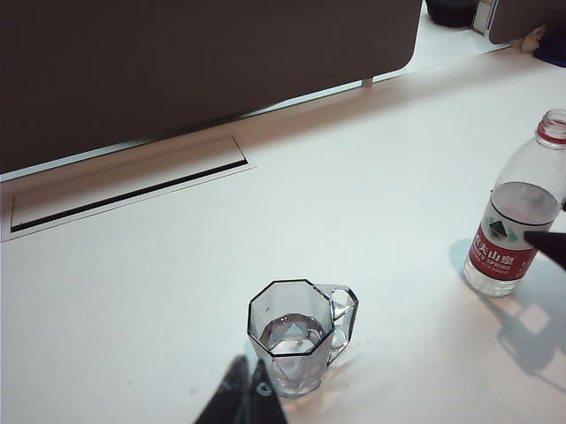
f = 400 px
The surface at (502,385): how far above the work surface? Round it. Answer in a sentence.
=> Its height is 0.00 meters.
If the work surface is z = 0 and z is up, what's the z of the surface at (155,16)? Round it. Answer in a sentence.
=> Its height is 0.22 meters.
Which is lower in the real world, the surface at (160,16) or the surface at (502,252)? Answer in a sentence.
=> It's the surface at (502,252).
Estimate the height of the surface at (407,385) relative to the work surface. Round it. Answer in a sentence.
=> It's 0.00 meters up.
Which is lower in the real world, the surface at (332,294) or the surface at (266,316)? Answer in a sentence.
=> It's the surface at (266,316).
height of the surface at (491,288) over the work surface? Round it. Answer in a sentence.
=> Its height is 0.02 meters.
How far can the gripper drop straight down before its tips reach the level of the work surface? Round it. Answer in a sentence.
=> The drop is 0.33 meters.
